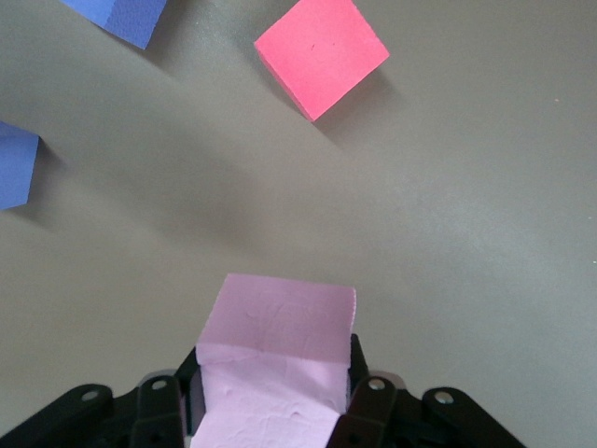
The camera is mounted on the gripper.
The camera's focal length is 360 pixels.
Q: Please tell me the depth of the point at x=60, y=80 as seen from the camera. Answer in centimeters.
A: Looking through the camera, the point at x=60, y=80 is about 27.8 cm away.
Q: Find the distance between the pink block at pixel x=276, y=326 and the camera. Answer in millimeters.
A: The camera is separated from the pink block at pixel x=276, y=326 by 138 mm.
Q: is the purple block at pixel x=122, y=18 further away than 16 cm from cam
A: Yes
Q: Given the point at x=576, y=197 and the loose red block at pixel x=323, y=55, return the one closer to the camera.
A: For the point at x=576, y=197 versus the loose red block at pixel x=323, y=55, closer to the camera is the loose red block at pixel x=323, y=55.
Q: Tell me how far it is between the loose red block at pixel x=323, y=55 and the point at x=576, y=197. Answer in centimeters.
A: The Euclidean distance from the loose red block at pixel x=323, y=55 to the point at x=576, y=197 measures 25.1 cm.
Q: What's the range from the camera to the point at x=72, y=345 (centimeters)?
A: The z-distance from the camera to the point at x=72, y=345 is 34.3 cm.
